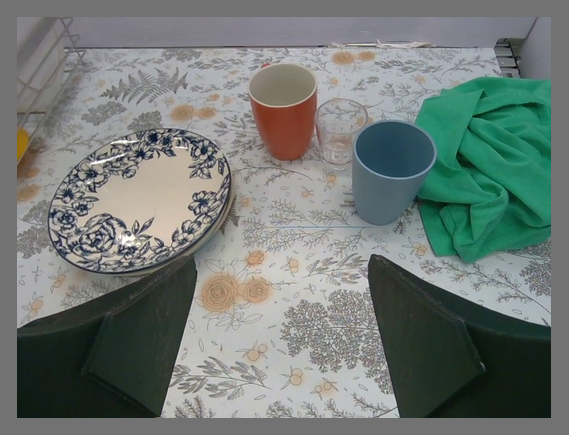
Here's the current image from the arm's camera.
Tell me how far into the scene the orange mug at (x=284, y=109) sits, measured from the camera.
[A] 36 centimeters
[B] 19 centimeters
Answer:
[A] 36 centimeters
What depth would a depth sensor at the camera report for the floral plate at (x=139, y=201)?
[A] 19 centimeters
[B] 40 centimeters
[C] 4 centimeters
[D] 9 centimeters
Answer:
[B] 40 centimeters
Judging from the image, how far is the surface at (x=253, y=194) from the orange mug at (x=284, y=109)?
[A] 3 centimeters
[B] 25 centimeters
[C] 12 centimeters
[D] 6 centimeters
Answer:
[C] 12 centimeters
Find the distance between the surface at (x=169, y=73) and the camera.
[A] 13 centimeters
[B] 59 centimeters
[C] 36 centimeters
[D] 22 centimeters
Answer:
[B] 59 centimeters
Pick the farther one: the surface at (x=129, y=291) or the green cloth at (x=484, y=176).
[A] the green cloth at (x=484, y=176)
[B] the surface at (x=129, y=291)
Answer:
[A] the green cloth at (x=484, y=176)
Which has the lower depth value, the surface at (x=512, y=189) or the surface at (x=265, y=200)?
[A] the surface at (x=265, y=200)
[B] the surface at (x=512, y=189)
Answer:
[B] the surface at (x=512, y=189)
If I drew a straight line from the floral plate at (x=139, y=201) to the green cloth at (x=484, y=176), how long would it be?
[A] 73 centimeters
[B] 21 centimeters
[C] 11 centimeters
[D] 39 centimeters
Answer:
[D] 39 centimeters
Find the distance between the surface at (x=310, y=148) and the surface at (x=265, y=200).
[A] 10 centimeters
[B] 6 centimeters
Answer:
[A] 10 centimeters
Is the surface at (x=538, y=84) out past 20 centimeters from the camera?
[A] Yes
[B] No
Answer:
[A] Yes
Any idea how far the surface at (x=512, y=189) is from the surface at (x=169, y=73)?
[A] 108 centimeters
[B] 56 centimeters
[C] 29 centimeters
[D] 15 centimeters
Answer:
[B] 56 centimeters
